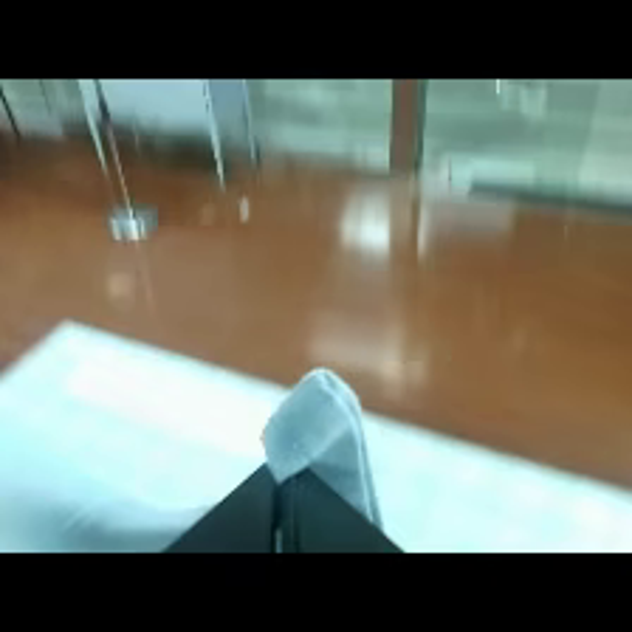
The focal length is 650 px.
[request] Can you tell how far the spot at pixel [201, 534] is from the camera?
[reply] roughly 13.9 cm
